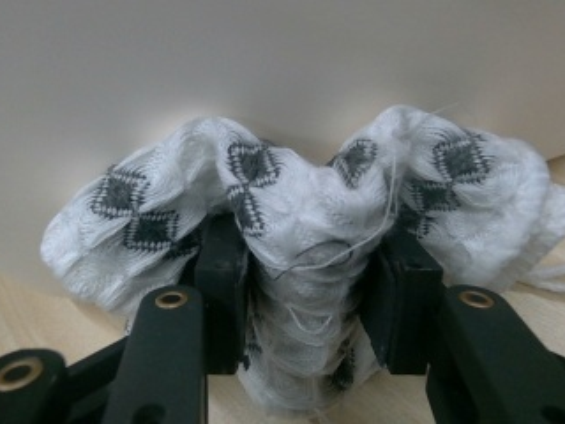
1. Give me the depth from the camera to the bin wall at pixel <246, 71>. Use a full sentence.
The bin wall at pixel <246, 71> sits 8.2 cm from the camera.
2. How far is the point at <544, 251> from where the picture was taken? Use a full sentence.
The distance between the lens and the point at <544, 251> is 9.0 cm.
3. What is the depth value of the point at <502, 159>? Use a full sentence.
The distance from the camera to the point at <502, 159> is 8.6 cm.
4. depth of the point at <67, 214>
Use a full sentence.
The z-distance from the camera to the point at <67, 214> is 8.1 cm.
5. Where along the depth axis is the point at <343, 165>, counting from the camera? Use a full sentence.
Measured from the camera, the point at <343, 165> is 7.9 cm away.
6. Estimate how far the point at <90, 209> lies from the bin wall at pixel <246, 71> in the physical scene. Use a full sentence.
In the real scene, the bin wall at pixel <246, 71> and the point at <90, 209> are separated by 4.4 cm, point to point.
